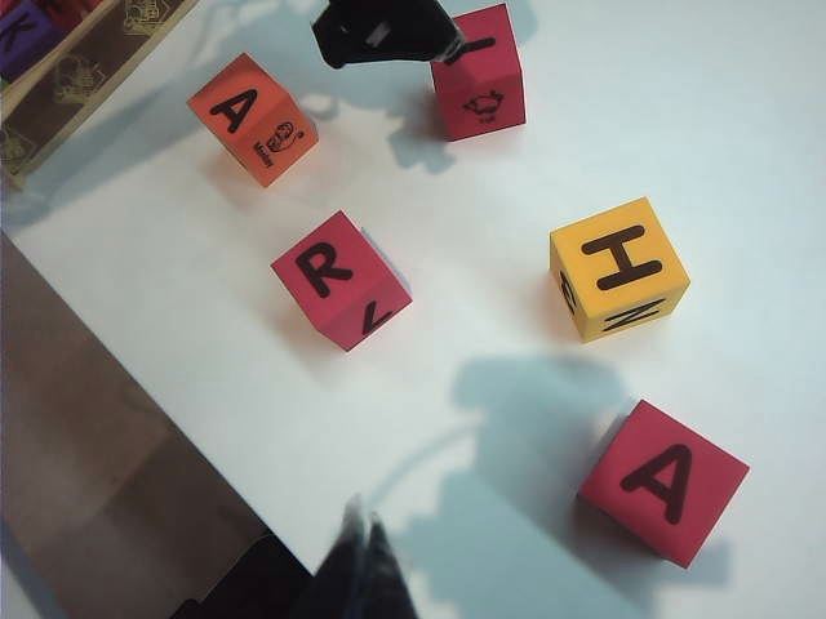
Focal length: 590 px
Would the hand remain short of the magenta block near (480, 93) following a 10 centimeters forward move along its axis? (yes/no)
yes
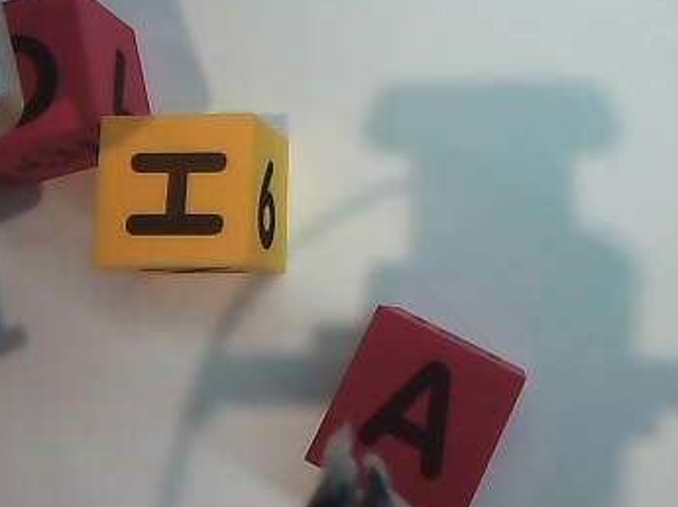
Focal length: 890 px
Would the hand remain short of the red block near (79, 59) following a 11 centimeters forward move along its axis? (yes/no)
yes
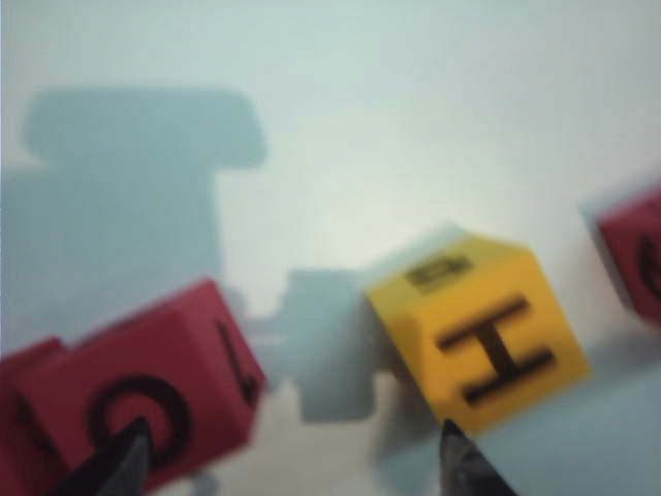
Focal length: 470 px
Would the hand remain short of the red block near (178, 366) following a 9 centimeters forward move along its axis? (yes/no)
no
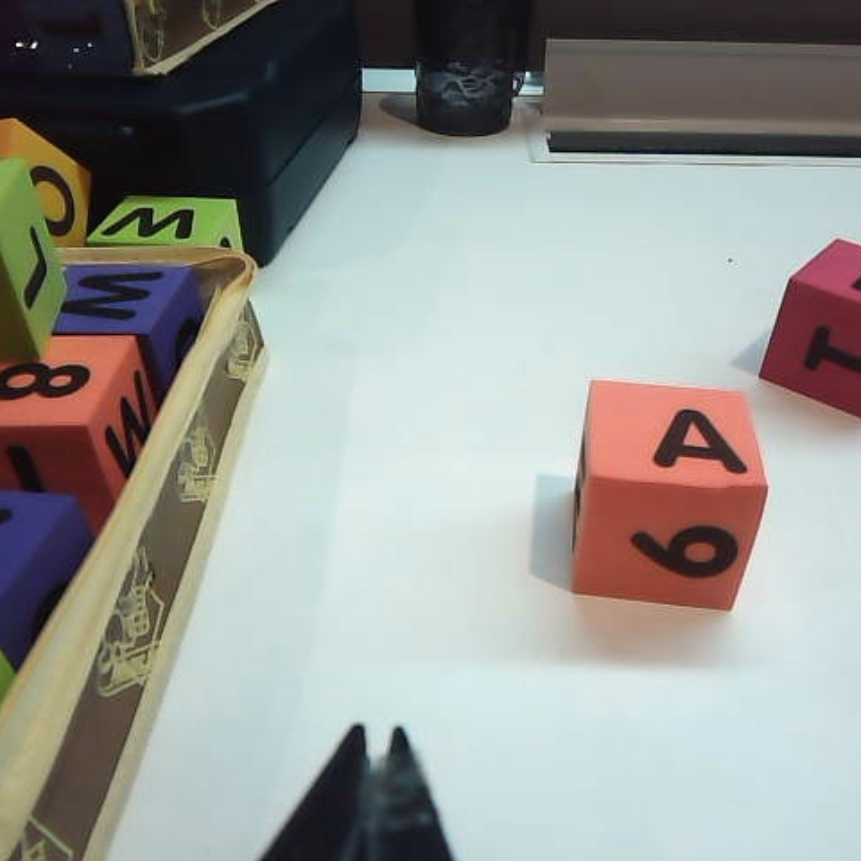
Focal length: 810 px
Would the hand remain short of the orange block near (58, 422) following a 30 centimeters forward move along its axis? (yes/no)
no
